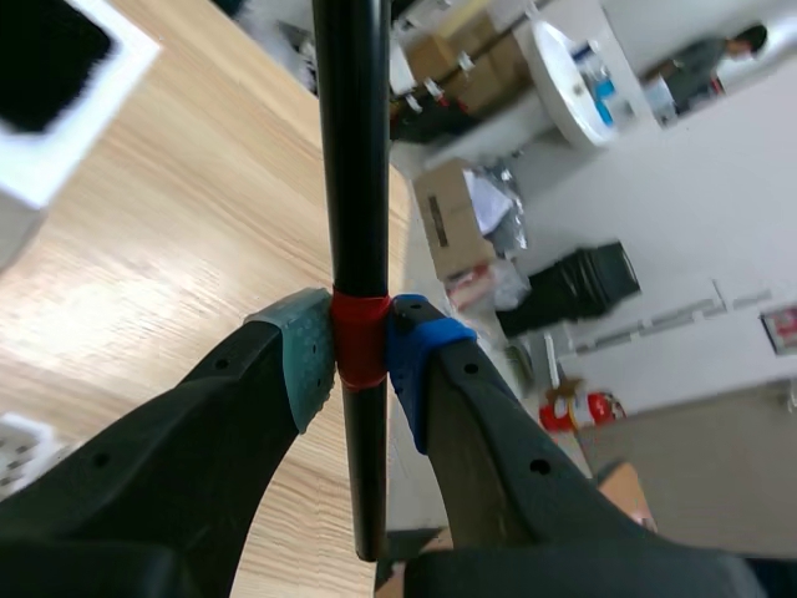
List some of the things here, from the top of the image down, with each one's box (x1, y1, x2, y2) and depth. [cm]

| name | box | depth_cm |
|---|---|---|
| cardboard box | [446, 15, 532, 116] | 223.9 |
| white sink | [527, 20, 618, 148] | 192.3 |
| cardboard box | [406, 35, 458, 86] | 214.4 |
| cardboard box | [413, 159, 496, 280] | 210.9 |
| clear plastic bag | [474, 161, 528, 258] | 226.3 |
| black trash can | [497, 242, 640, 338] | 214.1 |
| clear plastic bag | [446, 259, 531, 313] | 210.5 |
| white plastic part | [544, 333, 560, 389] | 243.6 |
| red fire extinguisher | [539, 390, 625, 432] | 240.0 |
| white plastic part | [0, 412, 71, 500] | 25.4 |

